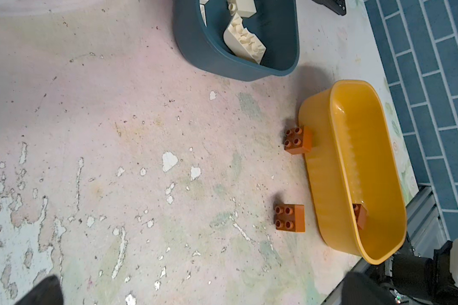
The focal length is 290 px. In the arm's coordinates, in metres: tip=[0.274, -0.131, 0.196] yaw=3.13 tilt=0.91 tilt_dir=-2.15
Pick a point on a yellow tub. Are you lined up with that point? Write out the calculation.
Yellow tub: pixel (338, 179)
Where the gripper would land if lowered vertically: (69, 236)
Error right in the image ≈ 0.329 m
Error up in the image ≈ 0.054 m
Image right, in the arm's axes = (cos(yaw), sin(yaw)) = (cos(3.13), sin(3.13)) = (-1.000, 0.012)
Image up, in the arm's axes = (-sin(yaw), cos(yaw)) = (-0.012, -1.000)
Move = error right * image right + error up * image up = 0.329 * (-1.000, 0.012) + 0.054 * (-0.012, -1.000) = (-0.330, -0.050) m
Goal = tip + move = (0.274, -0.131) + (-0.330, -0.050) = (-0.056, -0.181) m
Length of the move = sqrt((-0.330)^2 + (-0.050)^2) = 0.334 m
Lined up (within 0.02 m)? 0.334 >= 0.02, so no
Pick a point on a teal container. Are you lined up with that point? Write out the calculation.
Teal container: pixel (199, 38)
Where the gripper would land if lowered vertically: (69, 236)
Error right in the image ≈ 0.093 m
Error up in the image ≈ 0.179 m
Image right, in the arm's axes = (cos(yaw), sin(yaw)) = (cos(3.13), sin(3.13)) = (-1.000, 0.012)
Image up, in the arm's axes = (-sin(yaw), cos(yaw)) = (-0.012, -1.000)
Move = error right * image right + error up * image up = 0.093 * (-1.000, 0.012) + 0.179 * (-0.012, -1.000) = (-0.095, -0.178) m
Goal = tip + move = (0.274, -0.131) + (-0.095, -0.178) = (0.179, -0.309) m
Length of the move = sqrt((-0.095)^2 + (-0.178)^2) = 0.202 m
Lined up (within 0.02 m)? 0.202 >= 0.02, so no
